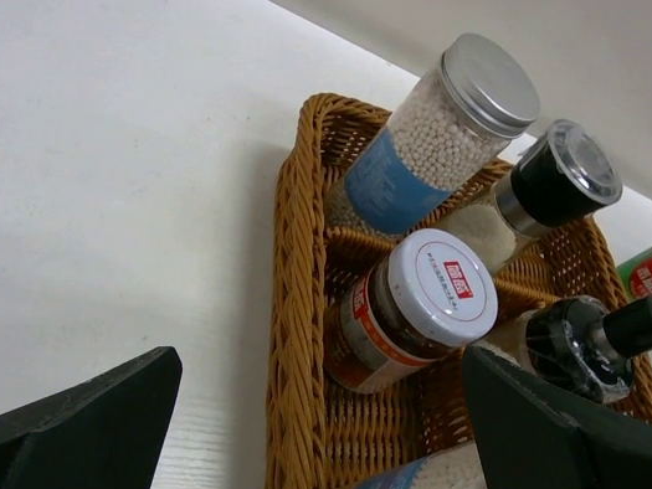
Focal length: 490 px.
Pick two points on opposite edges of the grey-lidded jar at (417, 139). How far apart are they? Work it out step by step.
Actual span ≈ 5.5 cm
Endpoints: (392, 114), (461, 184)
Span in pixels = √((461 − 392)² + (184 − 114)²) = 98 px
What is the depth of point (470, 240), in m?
0.347
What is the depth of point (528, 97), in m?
0.250
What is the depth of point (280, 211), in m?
0.331
